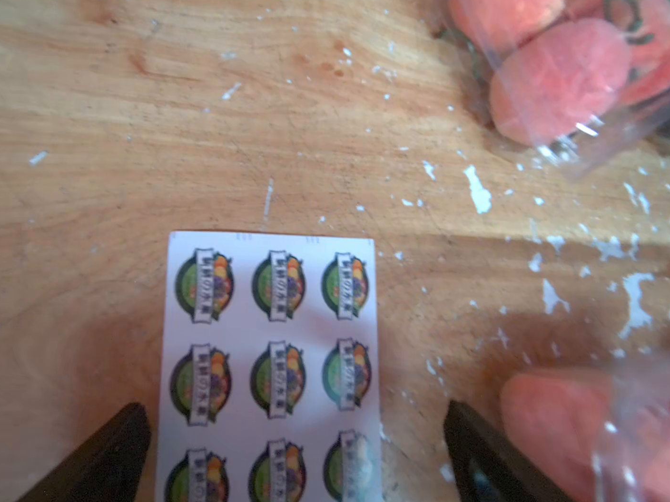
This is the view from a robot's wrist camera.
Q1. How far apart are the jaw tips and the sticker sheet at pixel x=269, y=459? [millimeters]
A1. That's about 20 millimeters.

